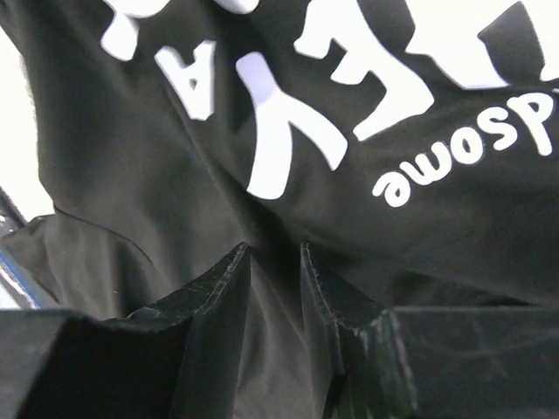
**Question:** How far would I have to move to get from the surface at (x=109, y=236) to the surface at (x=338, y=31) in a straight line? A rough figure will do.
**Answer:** Best guess: 161 mm.

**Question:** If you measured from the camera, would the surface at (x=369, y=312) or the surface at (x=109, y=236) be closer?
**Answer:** The surface at (x=369, y=312) is closest.

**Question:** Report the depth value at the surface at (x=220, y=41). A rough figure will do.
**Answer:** I'd say 111 mm.

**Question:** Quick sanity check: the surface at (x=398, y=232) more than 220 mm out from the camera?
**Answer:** no

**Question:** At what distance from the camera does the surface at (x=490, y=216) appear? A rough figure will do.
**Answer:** It's roughly 100 mm from the lens.

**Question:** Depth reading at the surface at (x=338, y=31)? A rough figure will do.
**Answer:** Looks like 93 mm.

